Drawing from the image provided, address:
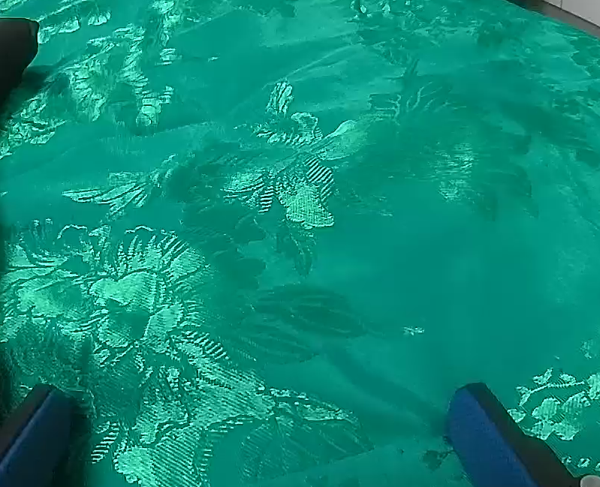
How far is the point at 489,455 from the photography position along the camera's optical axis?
0.273ft

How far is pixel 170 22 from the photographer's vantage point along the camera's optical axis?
0.271 meters

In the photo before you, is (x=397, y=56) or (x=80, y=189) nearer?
(x=80, y=189)

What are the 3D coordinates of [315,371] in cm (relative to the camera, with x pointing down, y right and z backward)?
(3.1, 0.4, -11.2)

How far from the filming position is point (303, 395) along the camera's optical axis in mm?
108

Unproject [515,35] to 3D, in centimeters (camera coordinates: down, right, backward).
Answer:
(-11.7, 12.4, -22.6)

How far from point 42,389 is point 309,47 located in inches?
7.98

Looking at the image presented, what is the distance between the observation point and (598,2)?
1.435 m

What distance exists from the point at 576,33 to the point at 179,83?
23.6cm

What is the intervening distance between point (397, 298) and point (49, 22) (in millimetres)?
395

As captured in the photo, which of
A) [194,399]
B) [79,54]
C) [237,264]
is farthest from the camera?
[79,54]

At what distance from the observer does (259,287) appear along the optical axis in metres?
0.129

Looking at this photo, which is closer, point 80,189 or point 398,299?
point 398,299

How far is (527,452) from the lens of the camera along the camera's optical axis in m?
0.076

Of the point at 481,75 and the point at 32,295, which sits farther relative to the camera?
the point at 481,75

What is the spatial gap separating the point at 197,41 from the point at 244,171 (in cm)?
13.1

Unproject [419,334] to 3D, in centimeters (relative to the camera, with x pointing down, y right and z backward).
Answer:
(2.3, 3.2, -11.8)

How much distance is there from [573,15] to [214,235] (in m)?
2.099

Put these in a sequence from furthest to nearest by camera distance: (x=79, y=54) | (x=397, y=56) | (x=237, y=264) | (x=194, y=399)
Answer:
(x=79, y=54), (x=397, y=56), (x=237, y=264), (x=194, y=399)

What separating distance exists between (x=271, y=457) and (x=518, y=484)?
0.178 ft

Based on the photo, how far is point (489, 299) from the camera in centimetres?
12.4

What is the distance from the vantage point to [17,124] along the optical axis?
222 millimetres

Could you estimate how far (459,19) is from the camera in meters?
0.242
